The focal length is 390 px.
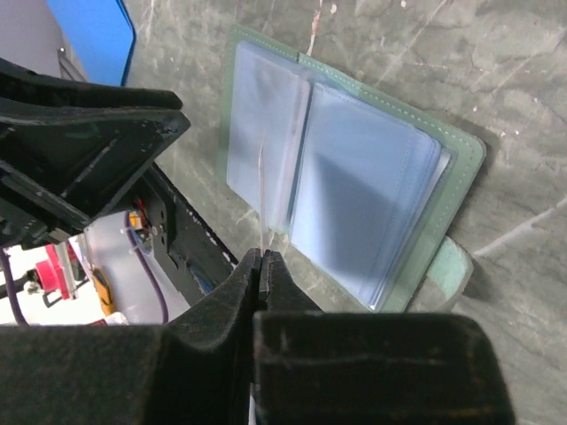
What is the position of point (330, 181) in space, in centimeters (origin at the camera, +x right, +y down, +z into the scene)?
(2.3, -1.5, 18.7)

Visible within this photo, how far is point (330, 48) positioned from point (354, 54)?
15mm

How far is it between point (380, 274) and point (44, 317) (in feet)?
5.188

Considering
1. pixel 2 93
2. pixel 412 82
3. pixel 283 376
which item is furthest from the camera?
pixel 2 93

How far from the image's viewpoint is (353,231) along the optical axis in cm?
18.5

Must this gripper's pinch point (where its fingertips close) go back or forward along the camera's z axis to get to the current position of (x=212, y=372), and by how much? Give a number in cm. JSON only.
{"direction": "back", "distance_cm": 10.1}

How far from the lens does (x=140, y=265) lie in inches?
21.57

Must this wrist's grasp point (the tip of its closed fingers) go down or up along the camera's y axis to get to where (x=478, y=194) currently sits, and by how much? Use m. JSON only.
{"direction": "up", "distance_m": 0.025}

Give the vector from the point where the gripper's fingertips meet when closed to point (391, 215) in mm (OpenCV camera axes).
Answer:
(53, -17, 16)

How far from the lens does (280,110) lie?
0.656 feet

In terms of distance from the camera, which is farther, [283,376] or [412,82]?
[412,82]

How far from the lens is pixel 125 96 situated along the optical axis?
8.86 inches

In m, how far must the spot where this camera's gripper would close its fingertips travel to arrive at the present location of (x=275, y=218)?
0.083

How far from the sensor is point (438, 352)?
32 mm

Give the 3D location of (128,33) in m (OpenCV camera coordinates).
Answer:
(-0.141, -0.164, 0.347)

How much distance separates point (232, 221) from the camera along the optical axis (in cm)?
29.7

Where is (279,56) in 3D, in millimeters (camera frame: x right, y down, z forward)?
(-2, -82, 202)

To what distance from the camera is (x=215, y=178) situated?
11.83 inches

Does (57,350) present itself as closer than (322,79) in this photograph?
Yes

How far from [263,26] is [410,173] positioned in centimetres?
12.0

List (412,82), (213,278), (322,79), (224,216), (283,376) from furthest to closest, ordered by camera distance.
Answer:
(213,278) > (224,216) > (322,79) > (412,82) > (283,376)

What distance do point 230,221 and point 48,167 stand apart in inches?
5.29

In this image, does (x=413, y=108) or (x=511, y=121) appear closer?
(x=511, y=121)

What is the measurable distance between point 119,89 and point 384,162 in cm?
16.4

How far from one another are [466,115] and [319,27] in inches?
3.22

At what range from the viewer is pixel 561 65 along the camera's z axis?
4.40 inches

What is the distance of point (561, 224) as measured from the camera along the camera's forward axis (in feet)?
0.404
